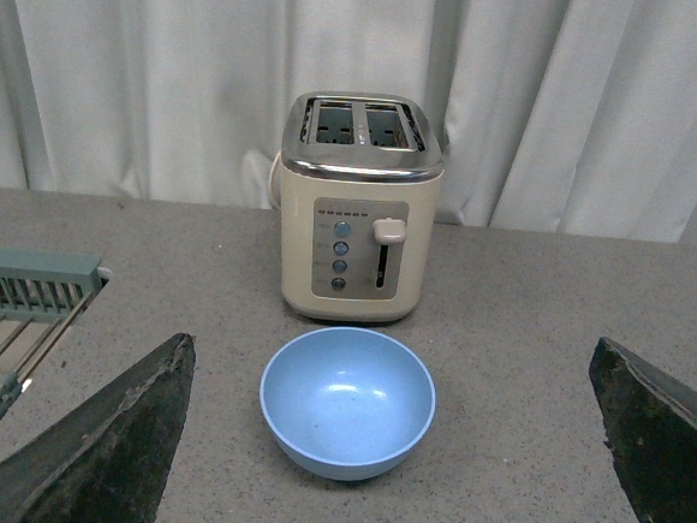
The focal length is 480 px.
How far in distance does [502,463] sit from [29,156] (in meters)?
0.774

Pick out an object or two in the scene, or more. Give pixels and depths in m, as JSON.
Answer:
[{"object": "blue bowl", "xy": [346, 402], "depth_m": 0.425}, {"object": "counter", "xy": [524, 316], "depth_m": 0.551}, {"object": "toaster", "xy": [358, 208], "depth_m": 0.425}, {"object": "rack", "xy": [25, 285], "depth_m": 0.589}]

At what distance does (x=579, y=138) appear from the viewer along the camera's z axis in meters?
0.628

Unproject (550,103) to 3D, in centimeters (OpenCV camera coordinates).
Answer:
(25.3, -19.7, 60.0)

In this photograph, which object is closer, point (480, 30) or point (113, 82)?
point (480, 30)

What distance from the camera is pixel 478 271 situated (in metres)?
0.627

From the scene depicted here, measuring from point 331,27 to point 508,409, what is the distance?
0.483 meters

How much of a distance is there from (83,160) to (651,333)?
0.789 meters

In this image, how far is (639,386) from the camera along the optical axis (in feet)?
0.272

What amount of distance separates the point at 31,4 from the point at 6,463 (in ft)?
2.305

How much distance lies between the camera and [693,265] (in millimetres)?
677

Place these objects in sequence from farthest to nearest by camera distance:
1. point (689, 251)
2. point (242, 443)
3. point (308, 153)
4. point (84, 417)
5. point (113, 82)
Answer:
point (689, 251) → point (113, 82) → point (308, 153) → point (242, 443) → point (84, 417)

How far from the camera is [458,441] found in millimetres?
403

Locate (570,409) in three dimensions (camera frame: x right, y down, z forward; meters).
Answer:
(0.203, 0.136, 0.439)

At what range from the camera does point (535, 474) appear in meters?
0.381

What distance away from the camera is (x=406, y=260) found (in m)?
0.464

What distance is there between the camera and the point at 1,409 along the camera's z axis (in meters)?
0.442

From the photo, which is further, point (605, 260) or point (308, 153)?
point (605, 260)
